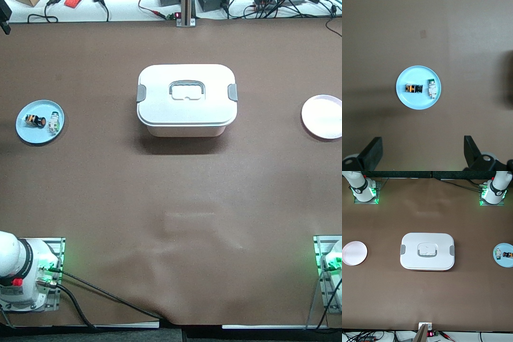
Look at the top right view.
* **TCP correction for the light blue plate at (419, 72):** left by 45 mm, up by 85 mm
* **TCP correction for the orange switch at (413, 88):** left by 68 mm, up by 21 mm
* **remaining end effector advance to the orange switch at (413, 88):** 392 mm
